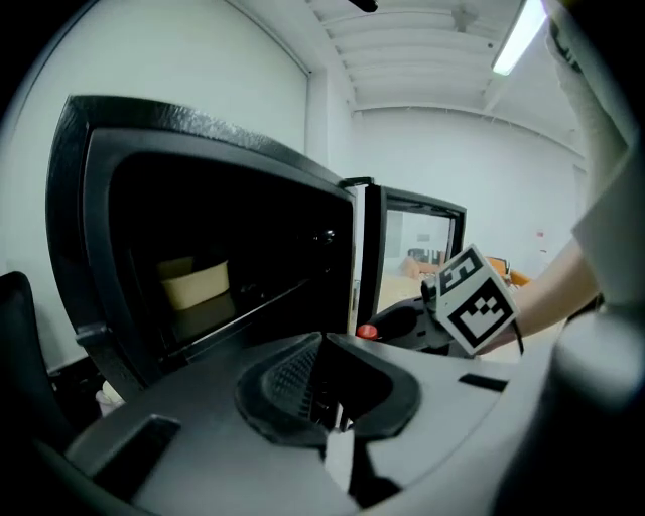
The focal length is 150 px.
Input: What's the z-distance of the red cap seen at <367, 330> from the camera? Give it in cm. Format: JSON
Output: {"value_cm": 20.3}
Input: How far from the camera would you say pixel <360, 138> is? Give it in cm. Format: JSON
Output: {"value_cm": 200.4}
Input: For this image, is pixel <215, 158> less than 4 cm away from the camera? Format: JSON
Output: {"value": false}
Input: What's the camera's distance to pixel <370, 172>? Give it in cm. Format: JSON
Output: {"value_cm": 208.3}
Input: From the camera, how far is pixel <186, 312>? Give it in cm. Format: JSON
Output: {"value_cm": 15.6}
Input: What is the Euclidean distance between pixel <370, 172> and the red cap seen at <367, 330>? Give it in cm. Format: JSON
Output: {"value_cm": 243.1}
